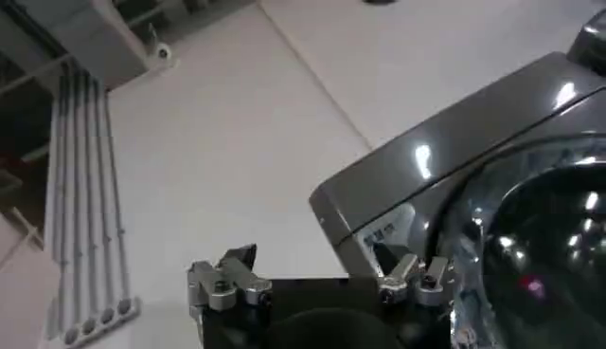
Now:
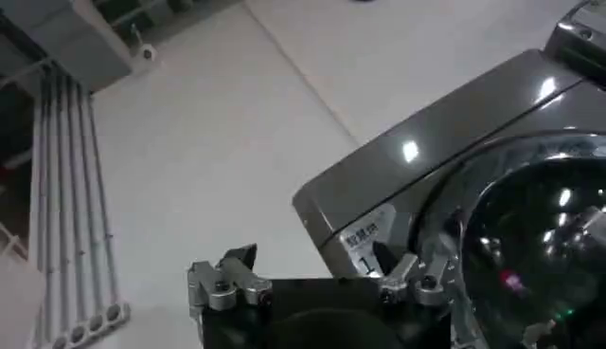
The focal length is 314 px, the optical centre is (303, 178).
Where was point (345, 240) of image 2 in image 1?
[362, 240]
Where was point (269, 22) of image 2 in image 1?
[284, 23]
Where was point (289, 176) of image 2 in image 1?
[301, 177]
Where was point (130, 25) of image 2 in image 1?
[147, 24]
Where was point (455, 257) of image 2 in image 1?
[475, 260]
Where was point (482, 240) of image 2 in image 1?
[502, 243]
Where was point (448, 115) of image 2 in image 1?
[467, 117]
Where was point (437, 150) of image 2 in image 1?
[456, 152]
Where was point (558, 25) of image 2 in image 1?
[583, 28]
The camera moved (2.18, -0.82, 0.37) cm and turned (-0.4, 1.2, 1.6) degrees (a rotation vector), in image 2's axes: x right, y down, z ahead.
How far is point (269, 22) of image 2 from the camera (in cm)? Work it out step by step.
In image 1: (284, 23)
Lens distortion: small
Corrected for the turn = (284, 23) rotated by (0.4, -1.2, -1.6) degrees = (273, 21)
Shift in x = 273 - 269 = 4 px, too small to triangulate
Depth by eye ≈ 176.0 cm
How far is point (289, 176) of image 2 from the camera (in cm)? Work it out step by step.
In image 1: (301, 177)
Lens distortion: small
Corrected for the turn = (301, 177) rotated by (0.4, -1.2, -1.6) degrees = (294, 175)
Shift in x = 294 - 289 = 5 px, too small to triangulate
Depth by eye ≈ 122.8 cm
